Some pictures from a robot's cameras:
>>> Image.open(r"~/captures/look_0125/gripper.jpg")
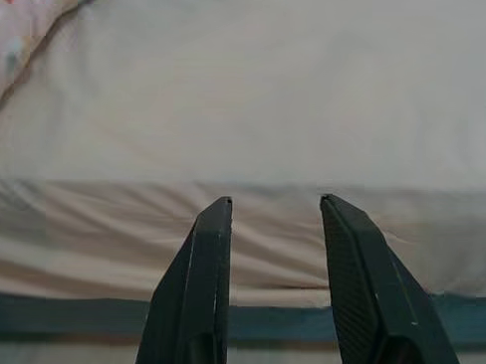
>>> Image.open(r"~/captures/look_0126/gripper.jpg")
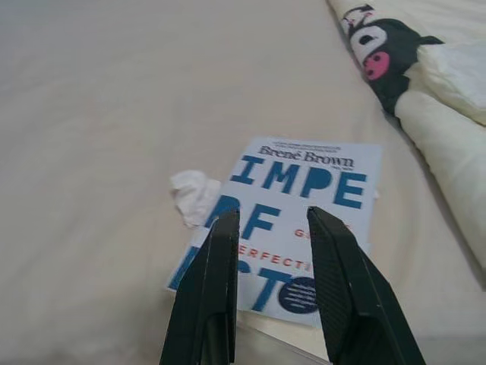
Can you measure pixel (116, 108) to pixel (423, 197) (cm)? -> ~38.1 cm
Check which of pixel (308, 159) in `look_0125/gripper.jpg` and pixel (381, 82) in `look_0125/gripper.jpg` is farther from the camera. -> Pixel (381, 82) in `look_0125/gripper.jpg`
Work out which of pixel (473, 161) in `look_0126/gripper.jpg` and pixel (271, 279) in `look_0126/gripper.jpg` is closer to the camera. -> Pixel (271, 279) in `look_0126/gripper.jpg`
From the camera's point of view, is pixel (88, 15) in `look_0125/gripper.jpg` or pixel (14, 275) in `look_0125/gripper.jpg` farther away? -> Pixel (88, 15) in `look_0125/gripper.jpg`
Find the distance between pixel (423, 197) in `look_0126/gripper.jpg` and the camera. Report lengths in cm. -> ~32.3 cm
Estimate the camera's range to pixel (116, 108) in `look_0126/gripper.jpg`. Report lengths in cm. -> ~40.8 cm
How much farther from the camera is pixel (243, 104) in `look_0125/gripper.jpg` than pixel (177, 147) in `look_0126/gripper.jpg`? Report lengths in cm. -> 12.5 cm
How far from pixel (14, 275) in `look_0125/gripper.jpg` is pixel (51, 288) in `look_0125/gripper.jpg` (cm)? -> ~4.2 cm
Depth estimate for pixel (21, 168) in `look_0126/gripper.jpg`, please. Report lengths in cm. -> ~34.3 cm
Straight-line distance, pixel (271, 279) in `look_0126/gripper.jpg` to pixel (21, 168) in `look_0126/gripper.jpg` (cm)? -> ~29.9 cm
